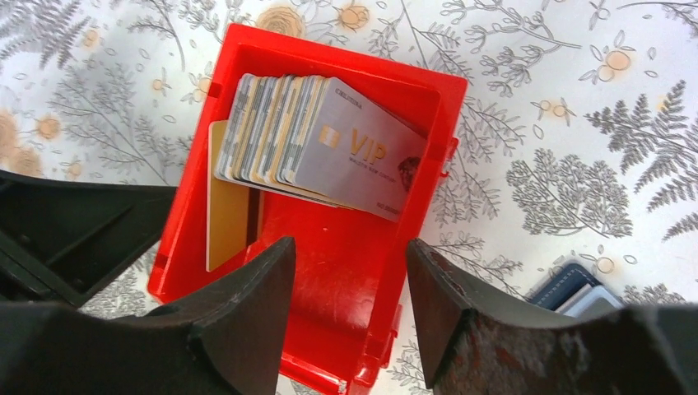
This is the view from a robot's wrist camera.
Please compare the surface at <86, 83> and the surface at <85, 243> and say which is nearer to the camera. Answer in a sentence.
In this photo, of the surface at <86, 83> and the surface at <85, 243>, the one closer to the camera is the surface at <85, 243>.

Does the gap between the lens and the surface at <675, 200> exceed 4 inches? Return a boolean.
True

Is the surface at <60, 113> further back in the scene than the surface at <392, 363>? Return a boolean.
True

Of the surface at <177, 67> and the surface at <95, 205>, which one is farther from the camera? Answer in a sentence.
When the surface at <95, 205> and the surface at <177, 67> are compared by camera distance, the farther is the surface at <177, 67>.

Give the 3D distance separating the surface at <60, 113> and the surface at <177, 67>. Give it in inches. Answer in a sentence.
The estimated distance from the surface at <177, 67> to the surface at <60, 113> is 4.4 inches.

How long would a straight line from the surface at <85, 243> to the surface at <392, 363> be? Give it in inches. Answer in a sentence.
The straight-line distance between the surface at <85, 243> and the surface at <392, 363> is 7.4 inches.

